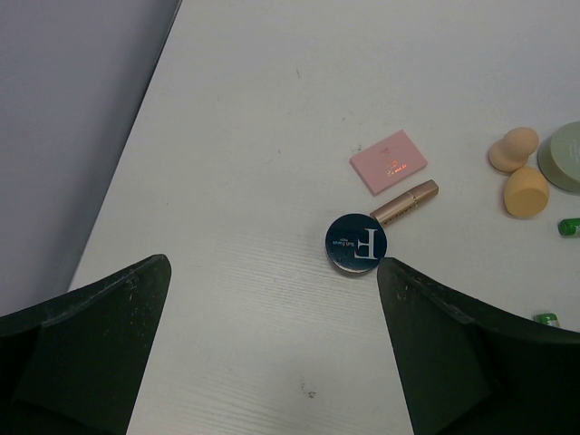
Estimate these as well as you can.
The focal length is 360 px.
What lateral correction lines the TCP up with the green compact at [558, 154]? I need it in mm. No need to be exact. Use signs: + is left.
-296
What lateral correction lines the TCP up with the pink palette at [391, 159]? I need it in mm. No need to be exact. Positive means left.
-126
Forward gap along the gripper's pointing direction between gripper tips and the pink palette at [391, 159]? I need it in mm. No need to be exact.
234
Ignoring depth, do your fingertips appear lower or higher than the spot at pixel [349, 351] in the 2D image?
higher
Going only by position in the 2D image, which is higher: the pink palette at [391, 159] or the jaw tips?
the pink palette at [391, 159]
